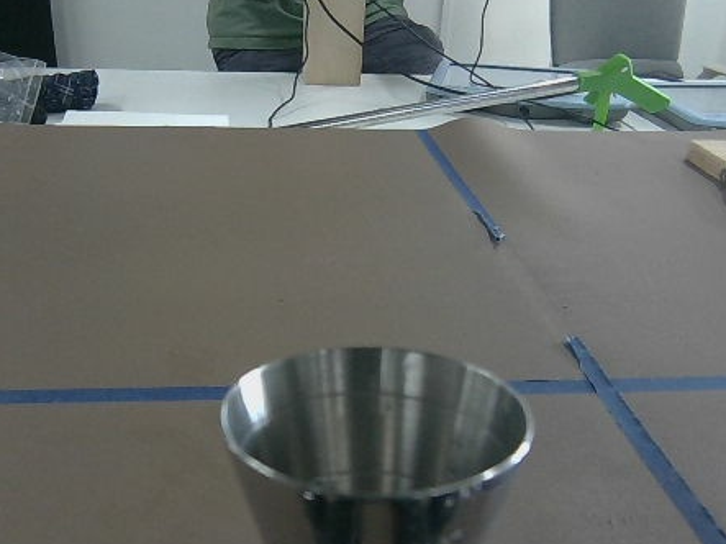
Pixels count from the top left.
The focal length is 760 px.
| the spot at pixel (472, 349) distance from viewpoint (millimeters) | 375 |
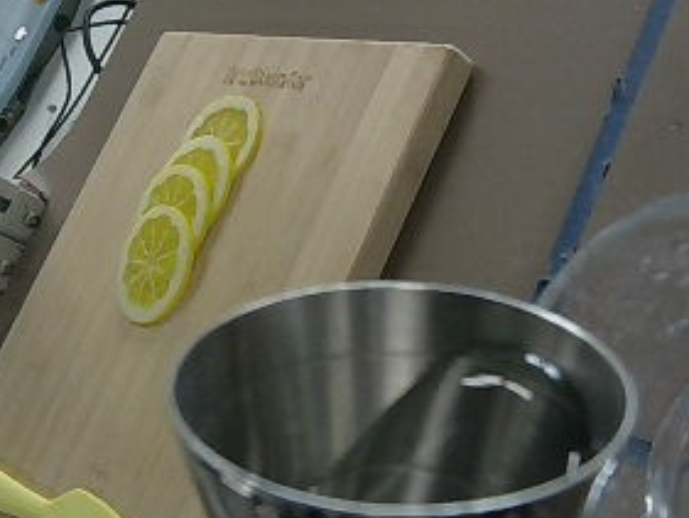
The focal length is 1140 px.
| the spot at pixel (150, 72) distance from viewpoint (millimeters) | 654 |
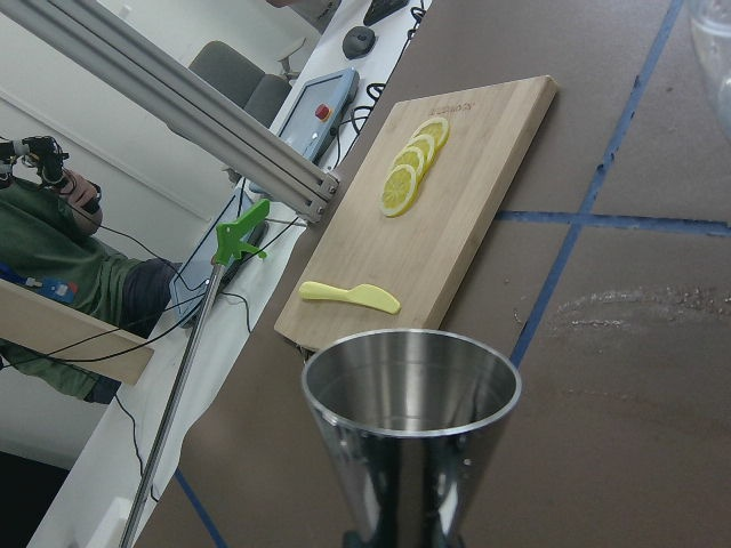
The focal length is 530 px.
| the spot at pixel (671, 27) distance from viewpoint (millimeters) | 430 |
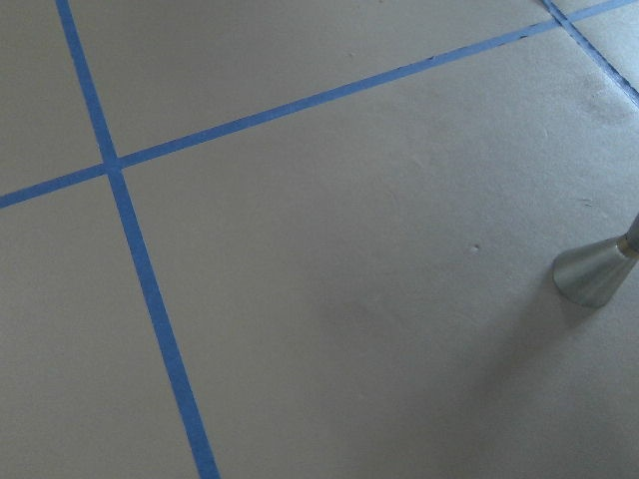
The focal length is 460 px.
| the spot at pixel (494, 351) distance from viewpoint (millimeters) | 285 |
